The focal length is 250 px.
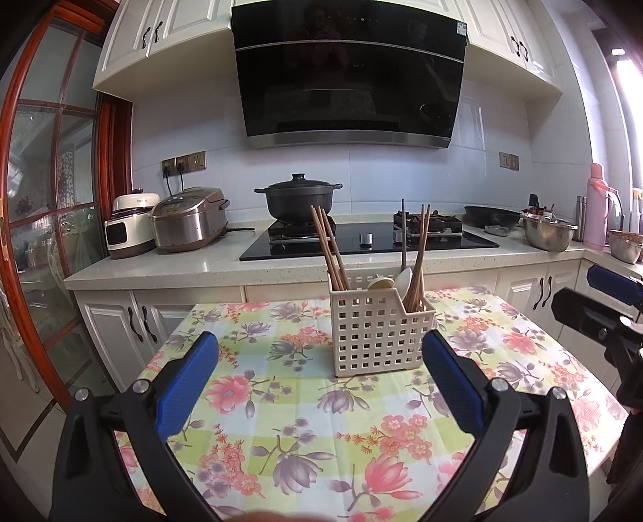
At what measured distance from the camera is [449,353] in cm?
8.7

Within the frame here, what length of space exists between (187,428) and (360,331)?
276mm

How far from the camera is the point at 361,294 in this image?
0.303 meters

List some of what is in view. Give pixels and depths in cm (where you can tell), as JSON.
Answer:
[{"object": "black pot", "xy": [299, 199], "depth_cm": 74.6}, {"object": "cream perforated utensil basket", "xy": [380, 335], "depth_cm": 32.7}, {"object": "steel bowl", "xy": [549, 235]}, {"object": "pink flask", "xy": [599, 207]}, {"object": "rice cooker", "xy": [189, 219], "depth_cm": 74.8}, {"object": "floral tablecloth", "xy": [289, 406], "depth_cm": 29.9}]

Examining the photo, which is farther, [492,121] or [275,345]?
[492,121]

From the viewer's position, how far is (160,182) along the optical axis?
3.409 feet

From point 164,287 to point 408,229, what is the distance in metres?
0.783

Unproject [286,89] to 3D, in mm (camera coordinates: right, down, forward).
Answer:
(-130, -662, 767)

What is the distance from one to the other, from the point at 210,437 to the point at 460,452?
0.307 meters

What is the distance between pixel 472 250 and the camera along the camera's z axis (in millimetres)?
631

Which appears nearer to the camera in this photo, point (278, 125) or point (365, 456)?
point (365, 456)

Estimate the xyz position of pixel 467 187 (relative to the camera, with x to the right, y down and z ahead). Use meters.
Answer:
(0.774, -0.405, 1.105)

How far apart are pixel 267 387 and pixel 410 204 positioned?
3.483 feet

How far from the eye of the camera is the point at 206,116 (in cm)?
95.3

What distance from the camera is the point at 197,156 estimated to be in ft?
3.317

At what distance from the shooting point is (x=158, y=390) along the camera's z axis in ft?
0.198

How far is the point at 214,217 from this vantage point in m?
0.857

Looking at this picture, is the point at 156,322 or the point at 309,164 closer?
the point at 156,322
